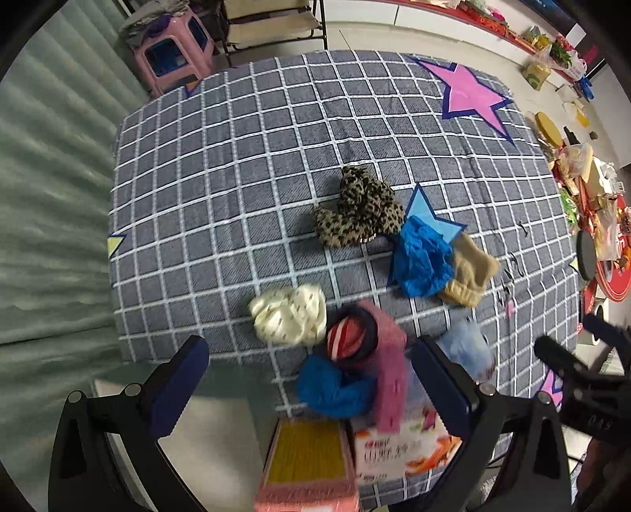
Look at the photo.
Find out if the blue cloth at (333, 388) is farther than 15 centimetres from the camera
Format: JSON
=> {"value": true}
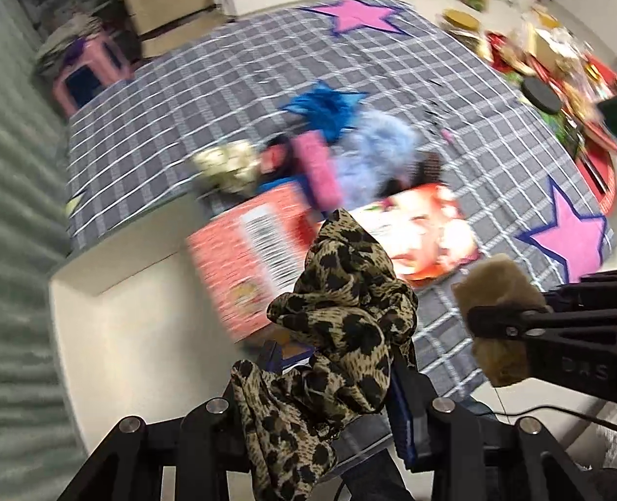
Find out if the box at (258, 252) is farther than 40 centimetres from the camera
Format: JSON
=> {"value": false}
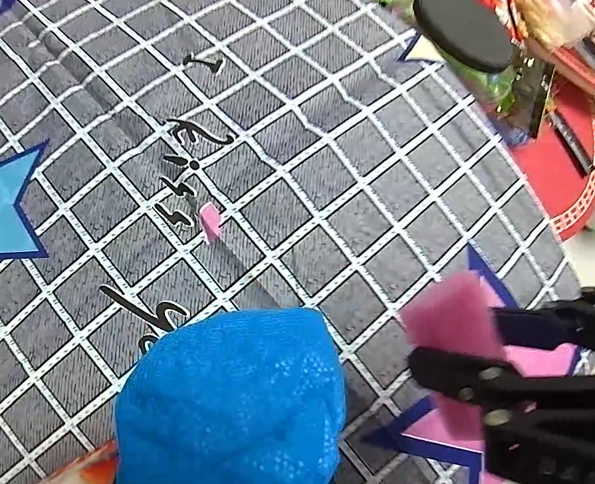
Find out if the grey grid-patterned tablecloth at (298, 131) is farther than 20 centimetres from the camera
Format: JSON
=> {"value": true}
